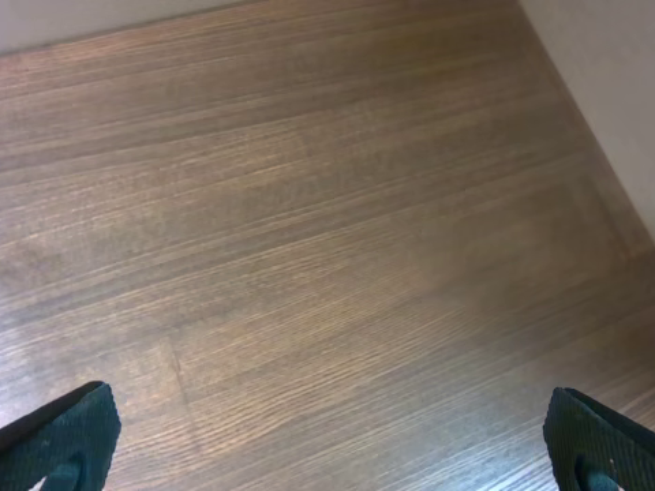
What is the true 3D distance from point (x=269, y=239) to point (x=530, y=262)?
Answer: about 256 mm
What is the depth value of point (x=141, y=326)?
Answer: about 355 mm
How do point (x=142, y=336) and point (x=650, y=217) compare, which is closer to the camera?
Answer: point (x=142, y=336)
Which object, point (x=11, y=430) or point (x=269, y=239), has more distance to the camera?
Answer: point (x=269, y=239)
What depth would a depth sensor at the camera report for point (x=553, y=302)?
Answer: about 429 mm
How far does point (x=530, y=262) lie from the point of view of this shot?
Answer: about 436 mm
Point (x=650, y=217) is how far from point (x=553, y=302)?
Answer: about 156 mm
